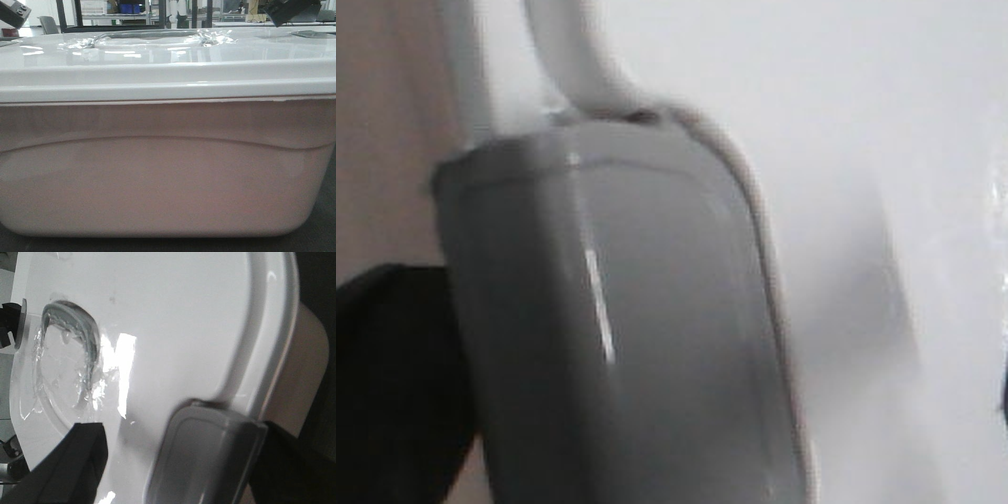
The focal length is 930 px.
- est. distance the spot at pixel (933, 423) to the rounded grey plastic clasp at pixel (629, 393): 2.1 in
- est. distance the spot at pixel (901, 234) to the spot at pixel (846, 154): 0.6 in
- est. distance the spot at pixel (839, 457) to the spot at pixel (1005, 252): 1.9 in
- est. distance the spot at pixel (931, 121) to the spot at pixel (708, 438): 2.3 in
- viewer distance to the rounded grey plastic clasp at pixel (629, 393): 3.5 in
